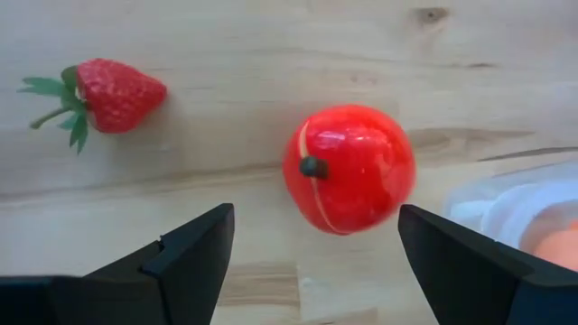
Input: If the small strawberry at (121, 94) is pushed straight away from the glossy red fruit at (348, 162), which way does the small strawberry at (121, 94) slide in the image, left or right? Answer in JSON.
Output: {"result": "left"}
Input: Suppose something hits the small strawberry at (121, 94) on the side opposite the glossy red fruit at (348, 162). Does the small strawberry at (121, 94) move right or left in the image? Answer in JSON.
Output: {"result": "right"}
